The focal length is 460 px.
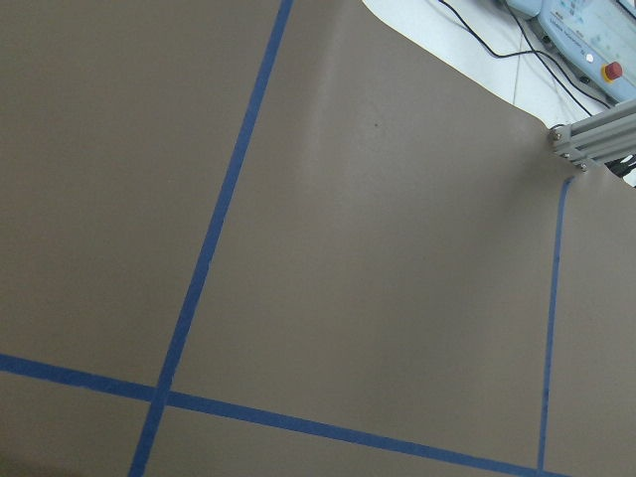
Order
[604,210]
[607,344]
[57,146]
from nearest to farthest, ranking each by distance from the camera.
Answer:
[57,146] < [607,344] < [604,210]

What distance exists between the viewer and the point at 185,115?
1.199 ft

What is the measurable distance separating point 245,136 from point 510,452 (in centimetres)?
40.4

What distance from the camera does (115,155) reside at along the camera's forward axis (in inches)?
13.25

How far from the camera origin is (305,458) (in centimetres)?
36.7

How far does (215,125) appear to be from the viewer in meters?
0.376

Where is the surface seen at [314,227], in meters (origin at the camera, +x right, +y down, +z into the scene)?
(-0.004, -0.012, 0.404)

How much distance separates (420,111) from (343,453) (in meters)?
0.339

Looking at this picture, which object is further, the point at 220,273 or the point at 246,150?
the point at 246,150

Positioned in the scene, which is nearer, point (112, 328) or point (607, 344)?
point (112, 328)

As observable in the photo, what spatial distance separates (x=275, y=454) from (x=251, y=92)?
0.295 meters

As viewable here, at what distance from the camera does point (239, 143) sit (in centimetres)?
38.3

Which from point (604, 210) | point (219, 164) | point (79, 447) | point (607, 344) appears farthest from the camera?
point (604, 210)

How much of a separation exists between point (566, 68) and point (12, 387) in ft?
2.972

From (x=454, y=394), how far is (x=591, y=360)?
8.76 inches

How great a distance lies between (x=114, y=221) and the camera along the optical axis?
0.329m

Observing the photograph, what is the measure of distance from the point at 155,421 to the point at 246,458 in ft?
0.245

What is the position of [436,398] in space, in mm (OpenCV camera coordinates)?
(111, 149, 436)

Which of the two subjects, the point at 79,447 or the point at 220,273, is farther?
the point at 220,273

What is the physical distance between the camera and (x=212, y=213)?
363 mm

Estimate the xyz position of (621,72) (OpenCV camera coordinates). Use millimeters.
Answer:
(528, -295, 800)

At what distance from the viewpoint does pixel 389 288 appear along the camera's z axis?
0.430 metres

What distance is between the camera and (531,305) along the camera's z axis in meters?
0.517
